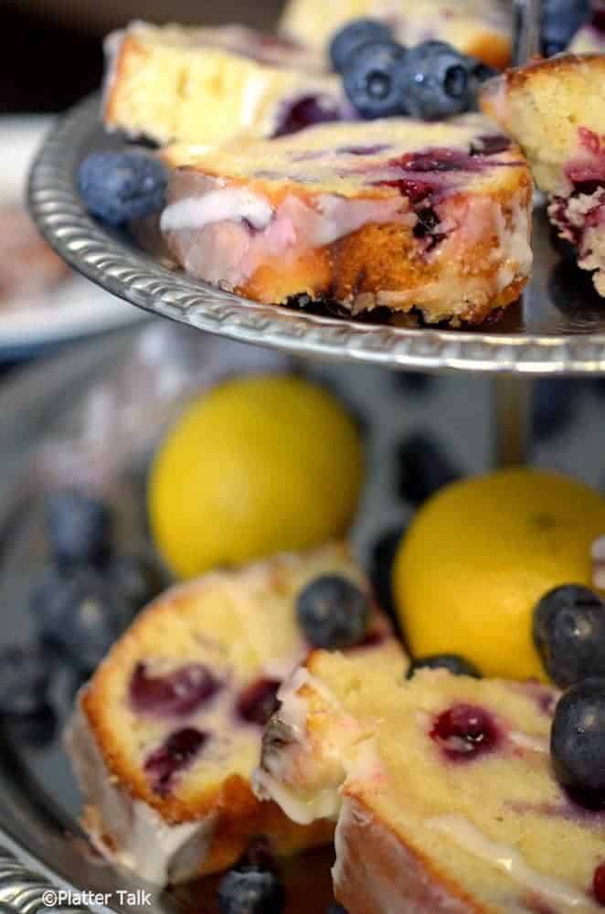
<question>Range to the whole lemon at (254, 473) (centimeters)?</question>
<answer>approximately 50.8 cm</answer>
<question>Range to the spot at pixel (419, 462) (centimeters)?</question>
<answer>approximately 55.1 cm</answer>
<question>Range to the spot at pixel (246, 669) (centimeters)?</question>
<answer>approximately 44.2 cm</answer>
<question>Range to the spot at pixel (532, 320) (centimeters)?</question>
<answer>approximately 36.9 cm</answer>
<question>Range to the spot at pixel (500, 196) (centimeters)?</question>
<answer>approximately 36.6 cm</answer>
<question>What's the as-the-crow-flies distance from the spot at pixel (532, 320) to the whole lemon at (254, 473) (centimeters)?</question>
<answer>approximately 15.4 cm</answer>
